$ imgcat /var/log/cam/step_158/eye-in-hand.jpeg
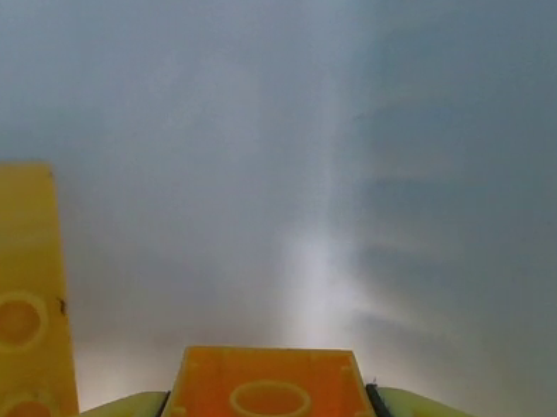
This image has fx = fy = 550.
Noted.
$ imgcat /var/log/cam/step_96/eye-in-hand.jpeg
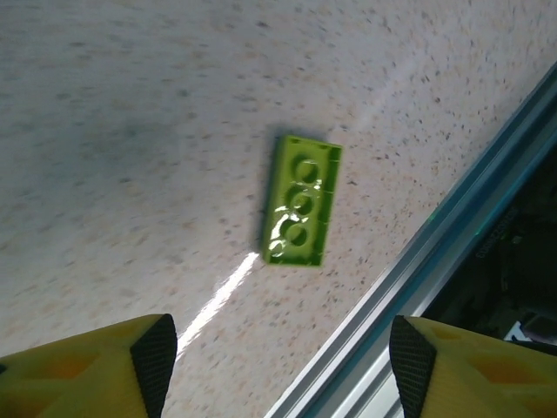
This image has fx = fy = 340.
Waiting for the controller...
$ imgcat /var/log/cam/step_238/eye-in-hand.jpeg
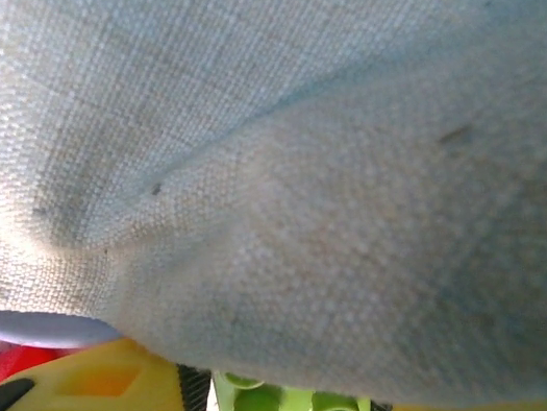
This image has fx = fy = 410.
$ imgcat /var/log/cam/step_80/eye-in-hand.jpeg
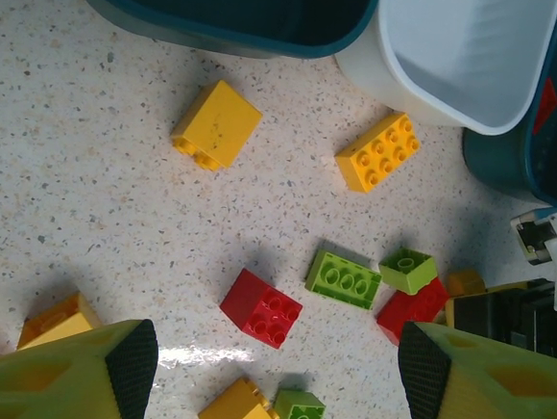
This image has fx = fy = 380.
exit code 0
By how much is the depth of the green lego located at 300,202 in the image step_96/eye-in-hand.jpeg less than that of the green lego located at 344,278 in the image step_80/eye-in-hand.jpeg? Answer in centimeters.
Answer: 12.3 centimeters.
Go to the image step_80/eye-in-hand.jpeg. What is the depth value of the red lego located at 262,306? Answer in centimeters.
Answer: 22.6 centimeters.
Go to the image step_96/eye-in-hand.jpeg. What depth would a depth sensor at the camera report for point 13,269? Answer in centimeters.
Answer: 13.9 centimeters.
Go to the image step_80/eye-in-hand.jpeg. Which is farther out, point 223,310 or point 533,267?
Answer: Point 533,267.
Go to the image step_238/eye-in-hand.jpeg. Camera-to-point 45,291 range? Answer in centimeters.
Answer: 7.8 centimeters.
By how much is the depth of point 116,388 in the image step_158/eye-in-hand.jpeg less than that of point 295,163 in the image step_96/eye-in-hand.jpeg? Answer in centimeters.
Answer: 5.5 centimeters.
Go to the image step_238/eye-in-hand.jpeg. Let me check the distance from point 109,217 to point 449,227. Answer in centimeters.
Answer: 5.0 centimeters.
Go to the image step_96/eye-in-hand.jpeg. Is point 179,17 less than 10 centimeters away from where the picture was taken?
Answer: Nope.
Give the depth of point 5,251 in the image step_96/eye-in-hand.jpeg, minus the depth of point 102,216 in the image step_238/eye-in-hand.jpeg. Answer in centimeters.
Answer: 7.3 centimeters.
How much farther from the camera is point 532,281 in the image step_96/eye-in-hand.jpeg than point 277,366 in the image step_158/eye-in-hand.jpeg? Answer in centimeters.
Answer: 12.4 centimeters.
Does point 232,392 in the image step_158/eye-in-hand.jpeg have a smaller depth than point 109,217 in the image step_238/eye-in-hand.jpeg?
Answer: Nope.
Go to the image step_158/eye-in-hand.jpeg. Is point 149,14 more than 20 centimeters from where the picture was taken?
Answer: Nope.
